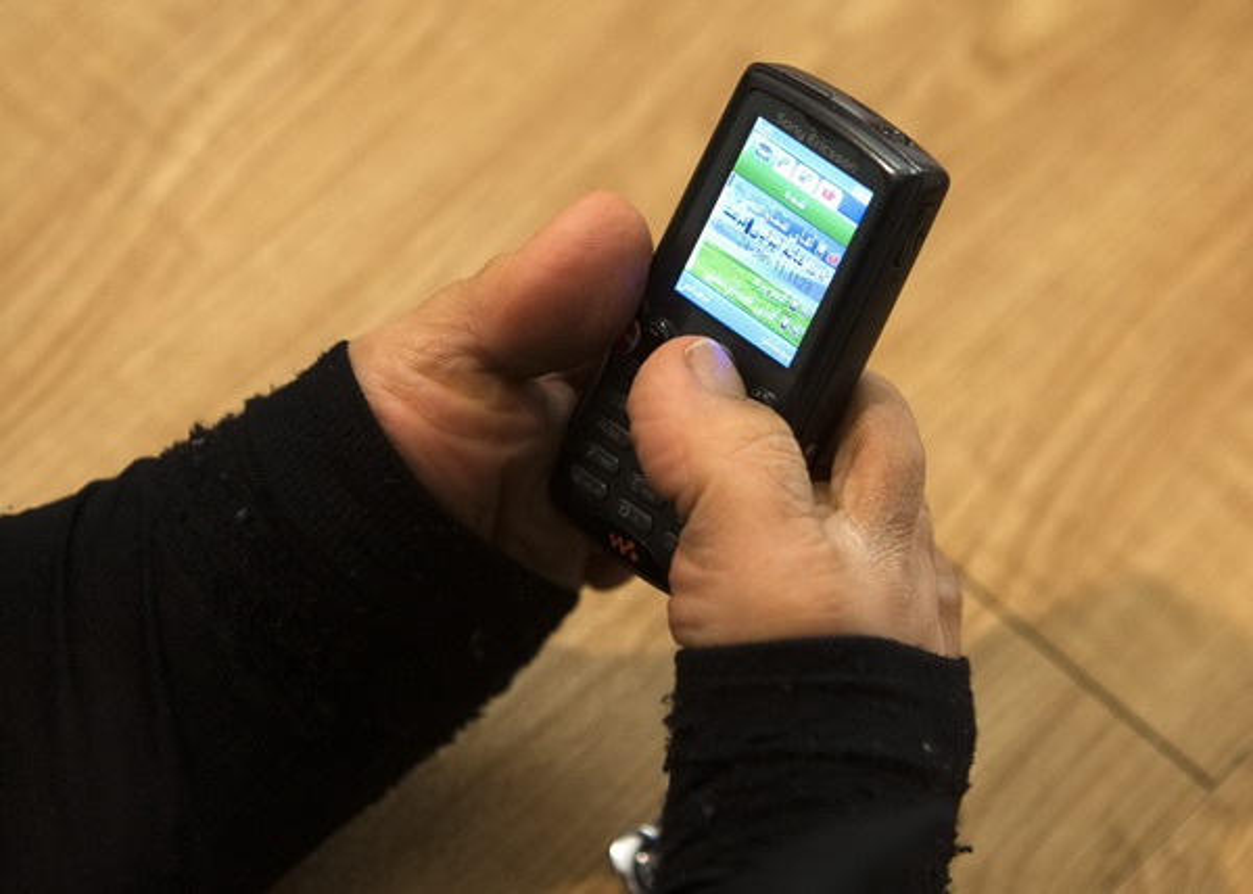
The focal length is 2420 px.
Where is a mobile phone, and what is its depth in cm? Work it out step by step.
Pixel: (761, 289)
Endpoints: (602, 544), (869, 109)
Apparent span = √((869 - 602)² + (544 - 109)²) = 510 px
Physical span ≈ 9.7 cm
Depth = focal length × physical span / apparent span = 2420 × 9.7 / 510 = 46.0 cm
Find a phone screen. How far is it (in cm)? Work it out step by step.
Pixel: (773, 241)
Endpoints: (742, 337), (805, 147)
Apparent span = √((805 - 742)² + (337 - 147)²) = 200 px
Physical span ≈ 3.8 cm
Depth = focal length × physical span / apparent span = 2420 × 3.8 / 200 = 46.0 cm
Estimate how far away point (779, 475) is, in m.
0.431
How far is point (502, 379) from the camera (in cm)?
48.6
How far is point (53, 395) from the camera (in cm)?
55.2
